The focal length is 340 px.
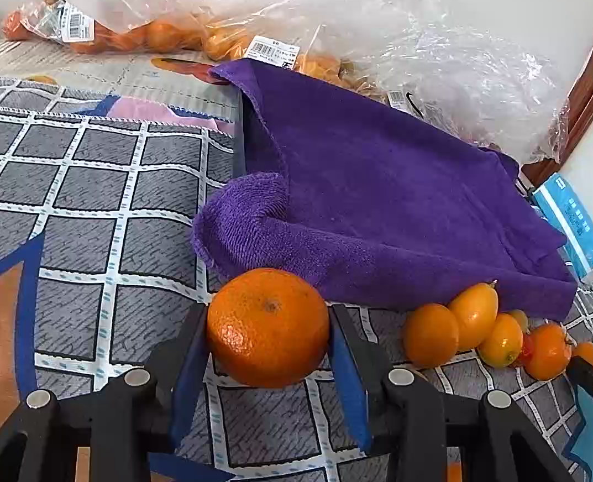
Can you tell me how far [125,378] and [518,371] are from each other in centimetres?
24.1

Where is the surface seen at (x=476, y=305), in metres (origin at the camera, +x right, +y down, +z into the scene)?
(0.102, 0.037, 0.170)

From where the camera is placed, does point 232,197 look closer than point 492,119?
Yes

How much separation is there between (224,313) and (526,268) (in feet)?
0.985

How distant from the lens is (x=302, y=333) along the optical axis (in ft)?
0.329

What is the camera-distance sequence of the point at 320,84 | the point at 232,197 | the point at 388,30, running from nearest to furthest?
the point at 232,197 < the point at 320,84 < the point at 388,30

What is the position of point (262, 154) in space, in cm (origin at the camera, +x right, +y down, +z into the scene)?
(-2.1, -5.4, 20.6)

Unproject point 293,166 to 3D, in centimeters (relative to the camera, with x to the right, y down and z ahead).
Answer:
(-0.2, -5.1, 23.2)

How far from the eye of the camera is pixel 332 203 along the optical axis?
22.1 cm

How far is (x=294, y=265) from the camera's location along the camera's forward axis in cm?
14.7

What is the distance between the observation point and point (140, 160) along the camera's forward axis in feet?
0.588

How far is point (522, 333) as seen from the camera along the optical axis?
19.3cm

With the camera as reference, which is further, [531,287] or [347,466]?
[531,287]

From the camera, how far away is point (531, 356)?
18.6 centimetres

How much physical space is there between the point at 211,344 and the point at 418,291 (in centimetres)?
11.7

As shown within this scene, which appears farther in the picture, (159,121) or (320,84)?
(320,84)

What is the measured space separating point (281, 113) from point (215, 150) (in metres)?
0.084

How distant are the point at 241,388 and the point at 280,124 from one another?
0.690ft

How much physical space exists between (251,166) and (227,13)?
237 millimetres

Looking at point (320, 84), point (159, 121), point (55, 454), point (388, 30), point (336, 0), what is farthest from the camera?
point (388, 30)

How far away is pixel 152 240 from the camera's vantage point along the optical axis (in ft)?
0.471

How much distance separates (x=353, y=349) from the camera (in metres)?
0.091

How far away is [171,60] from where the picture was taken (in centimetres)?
28.7
